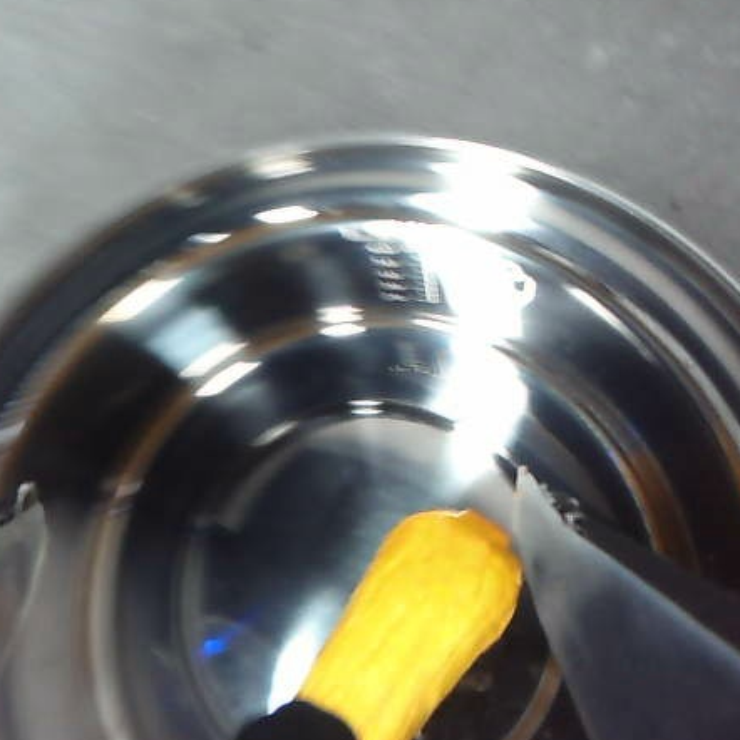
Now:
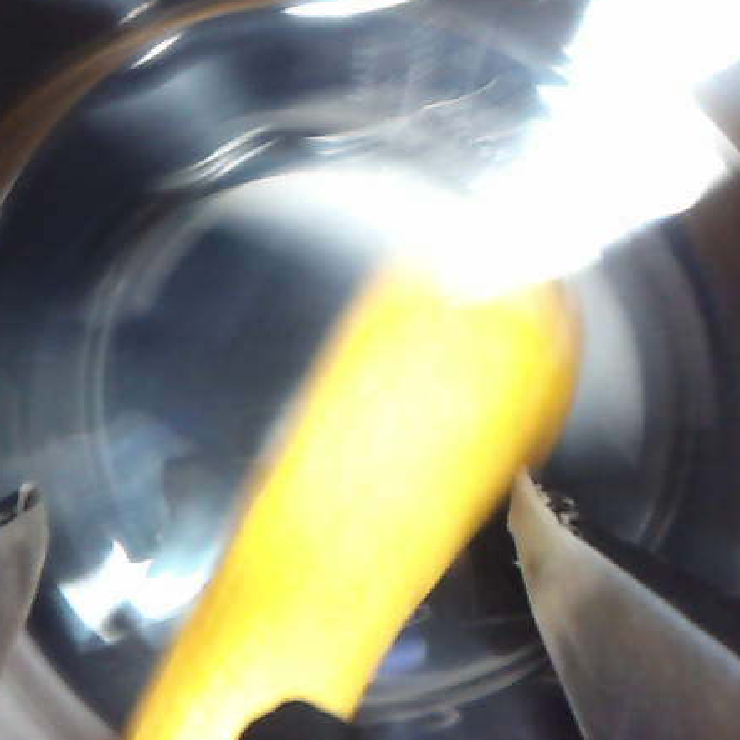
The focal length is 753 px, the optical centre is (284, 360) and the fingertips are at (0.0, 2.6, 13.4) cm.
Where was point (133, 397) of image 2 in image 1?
[219, 602]
